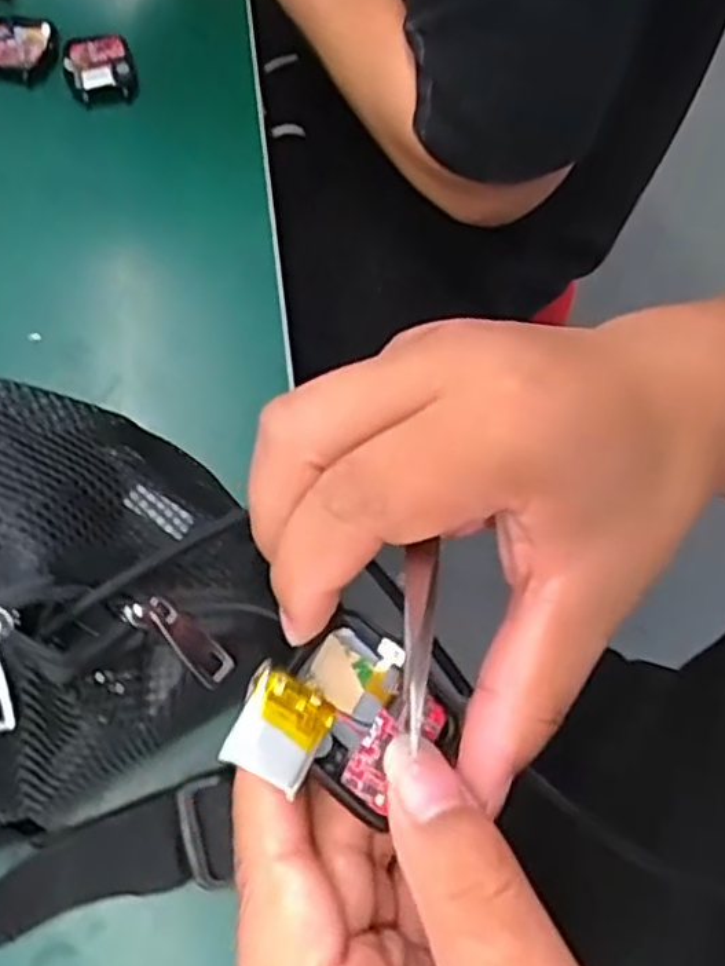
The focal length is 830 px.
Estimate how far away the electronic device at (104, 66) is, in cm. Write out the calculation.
Edge pixels: (63, 71), (136, 71)
Real span ~ 4.2 cm
Apparent span = 136 - 63 = 73 px
Distance from the camera = focal length * real span / apparent span = 830 * 4.2 / 73 = 47.8 cm
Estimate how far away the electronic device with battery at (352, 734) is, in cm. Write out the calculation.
Edge pixels: (267, 662), (452, 755)
Real span ~ 4.8 cm
Apparent span = sqrt((452 - 267)**2 + (755 - 662)**2) = 207 px
Distance from the camera = focal length * real span / apparent span = 830 * 4.8 / 207 = 19.2 cm
